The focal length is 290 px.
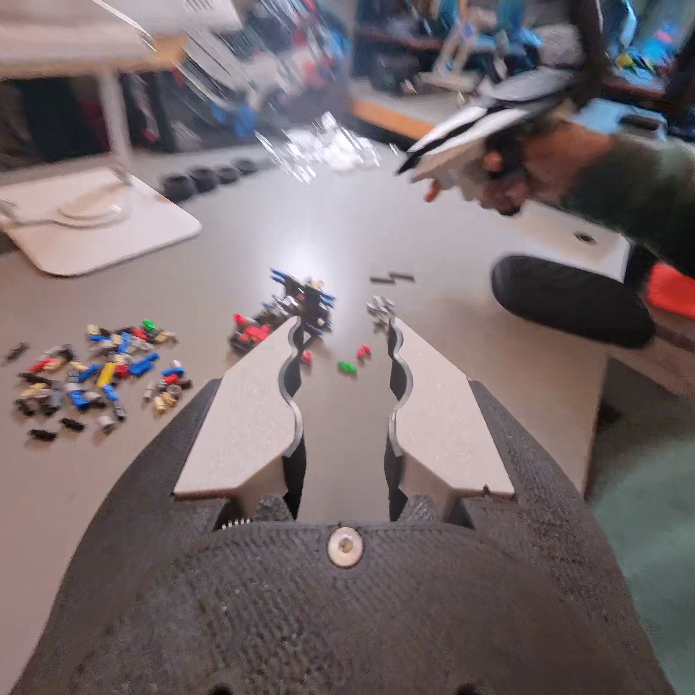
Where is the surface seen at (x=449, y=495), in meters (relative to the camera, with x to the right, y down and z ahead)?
(0.022, 0.032, 0.063)

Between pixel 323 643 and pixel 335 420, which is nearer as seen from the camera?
pixel 323 643

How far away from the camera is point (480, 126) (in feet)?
0.854

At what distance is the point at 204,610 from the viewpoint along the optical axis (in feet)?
0.141

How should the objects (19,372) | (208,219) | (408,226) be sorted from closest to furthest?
(19,372) → (208,219) → (408,226)

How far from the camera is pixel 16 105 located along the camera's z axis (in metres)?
1.586

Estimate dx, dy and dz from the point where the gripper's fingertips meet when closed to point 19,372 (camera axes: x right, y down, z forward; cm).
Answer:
(-25.4, 3.4, 7.3)

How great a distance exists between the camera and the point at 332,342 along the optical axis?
0.283 meters

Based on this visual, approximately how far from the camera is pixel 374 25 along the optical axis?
9.336 ft

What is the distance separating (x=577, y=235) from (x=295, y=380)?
599 millimetres

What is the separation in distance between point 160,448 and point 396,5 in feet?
15.614

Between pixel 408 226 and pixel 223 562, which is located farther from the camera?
pixel 408 226

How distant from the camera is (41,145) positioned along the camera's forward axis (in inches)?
56.13

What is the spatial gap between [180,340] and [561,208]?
0.690 meters

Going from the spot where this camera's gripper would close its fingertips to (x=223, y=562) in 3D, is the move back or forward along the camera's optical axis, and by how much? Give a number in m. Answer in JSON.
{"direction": "back", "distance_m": 0.105}

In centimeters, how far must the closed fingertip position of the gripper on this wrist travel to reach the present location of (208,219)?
34.7

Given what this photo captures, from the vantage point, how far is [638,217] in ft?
0.966

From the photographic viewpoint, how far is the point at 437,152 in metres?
0.260

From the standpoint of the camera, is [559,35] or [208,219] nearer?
[559,35]

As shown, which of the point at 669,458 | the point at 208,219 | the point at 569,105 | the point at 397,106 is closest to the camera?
the point at 669,458

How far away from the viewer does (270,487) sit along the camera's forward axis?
0.222ft

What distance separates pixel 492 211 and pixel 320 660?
0.617 m

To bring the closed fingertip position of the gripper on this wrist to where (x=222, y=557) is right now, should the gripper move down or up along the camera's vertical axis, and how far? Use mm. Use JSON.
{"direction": "down", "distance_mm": 49}

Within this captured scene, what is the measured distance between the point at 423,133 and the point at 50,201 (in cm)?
65.3

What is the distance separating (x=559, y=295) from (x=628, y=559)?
270mm

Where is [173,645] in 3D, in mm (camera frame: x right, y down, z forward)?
(-24, 41, 40)

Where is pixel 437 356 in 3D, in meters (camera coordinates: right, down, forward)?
(0.032, 0.003, 0.105)
